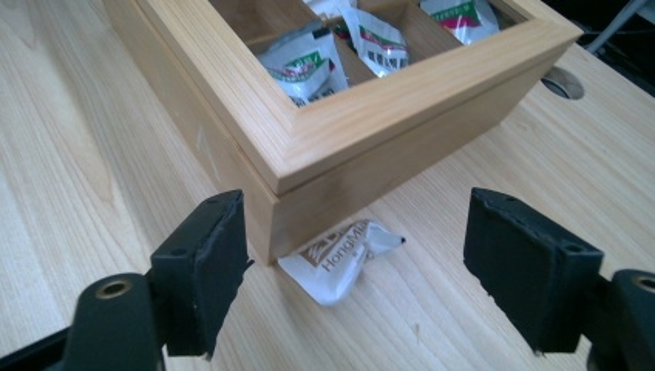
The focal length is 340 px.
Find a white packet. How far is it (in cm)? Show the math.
Location: (323, 266)
Opposite edges: (302, 287), (372, 222)
Apparent span = sqrt((372 - 302)^2 + (287 - 222)^2) = 96 px
Actual span: about 4.9 cm
Depth = focal length * actual span / apparent span = 340 * 4.9 / 96 = 17.4 cm
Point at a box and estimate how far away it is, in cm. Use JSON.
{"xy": [314, 158], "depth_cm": 11.9}
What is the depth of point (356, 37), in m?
0.182
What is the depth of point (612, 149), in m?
0.295
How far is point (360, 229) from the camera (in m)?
0.179
